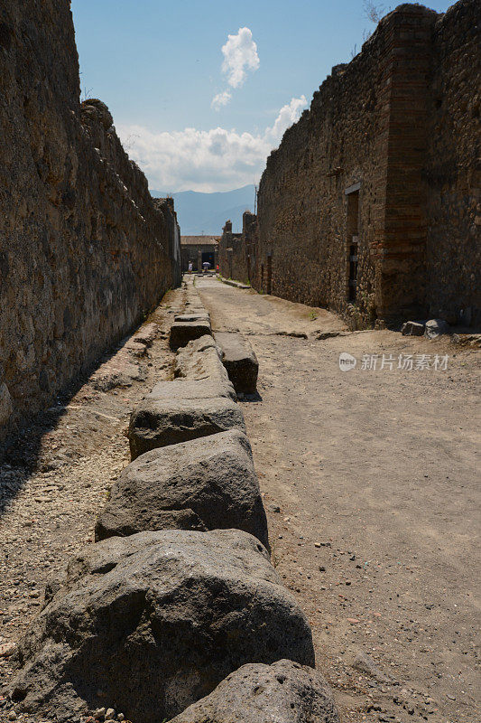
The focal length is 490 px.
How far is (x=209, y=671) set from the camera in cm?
115

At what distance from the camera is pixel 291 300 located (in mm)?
15008

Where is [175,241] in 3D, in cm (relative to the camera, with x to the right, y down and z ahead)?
(-340, -626, 2573)

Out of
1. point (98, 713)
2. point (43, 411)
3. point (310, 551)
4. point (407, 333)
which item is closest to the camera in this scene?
point (98, 713)

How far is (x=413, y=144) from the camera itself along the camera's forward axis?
7.61m

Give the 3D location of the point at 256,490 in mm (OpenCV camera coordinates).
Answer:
(63, 498, 1903)

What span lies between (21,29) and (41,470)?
8.07ft

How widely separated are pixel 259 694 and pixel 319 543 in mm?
1387

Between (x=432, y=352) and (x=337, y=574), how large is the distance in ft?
15.2

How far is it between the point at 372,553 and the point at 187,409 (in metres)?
1.15

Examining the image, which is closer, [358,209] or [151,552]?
[151,552]

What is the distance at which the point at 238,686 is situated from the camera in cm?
108

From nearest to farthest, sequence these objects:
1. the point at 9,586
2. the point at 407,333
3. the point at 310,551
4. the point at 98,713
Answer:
the point at 98,713 → the point at 9,586 → the point at 310,551 → the point at 407,333

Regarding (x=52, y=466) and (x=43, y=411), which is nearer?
(x=52, y=466)

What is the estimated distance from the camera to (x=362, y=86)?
8844mm

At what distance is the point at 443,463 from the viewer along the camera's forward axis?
3.23 m

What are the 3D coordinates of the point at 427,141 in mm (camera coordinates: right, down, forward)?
(2861, -3366, 7531)

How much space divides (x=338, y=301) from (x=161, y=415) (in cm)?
855

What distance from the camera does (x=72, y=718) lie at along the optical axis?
1.13 metres

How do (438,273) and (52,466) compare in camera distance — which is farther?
(438,273)

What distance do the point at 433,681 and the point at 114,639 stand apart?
1.03 metres

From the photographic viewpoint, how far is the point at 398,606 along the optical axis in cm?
191

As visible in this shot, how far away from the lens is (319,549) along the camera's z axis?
2320 millimetres
